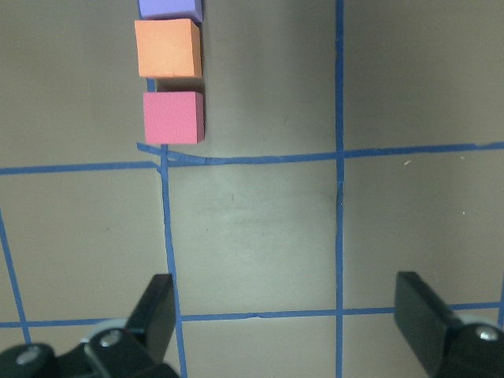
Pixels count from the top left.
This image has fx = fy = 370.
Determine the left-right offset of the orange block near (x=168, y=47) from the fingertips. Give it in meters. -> 0.115 m to the left
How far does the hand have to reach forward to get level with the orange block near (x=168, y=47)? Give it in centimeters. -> ~27.2 cm
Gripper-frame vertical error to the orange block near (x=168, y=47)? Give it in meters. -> 0.138 m up
